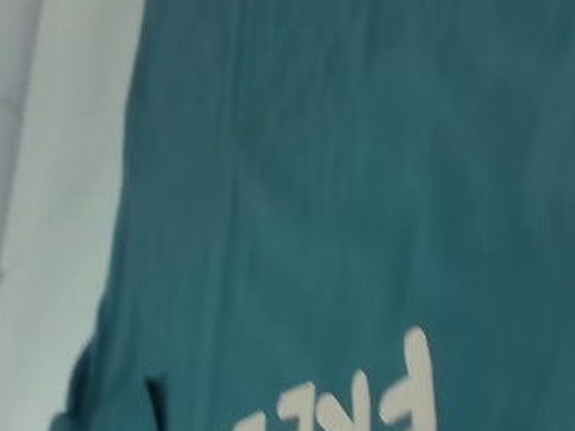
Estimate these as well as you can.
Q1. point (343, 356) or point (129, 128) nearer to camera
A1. point (343, 356)

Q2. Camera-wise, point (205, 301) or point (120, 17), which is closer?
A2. point (205, 301)

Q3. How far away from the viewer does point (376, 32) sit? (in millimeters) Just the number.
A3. 503

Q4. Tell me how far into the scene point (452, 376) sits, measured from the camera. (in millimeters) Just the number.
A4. 368

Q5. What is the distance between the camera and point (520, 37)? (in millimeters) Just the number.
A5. 399

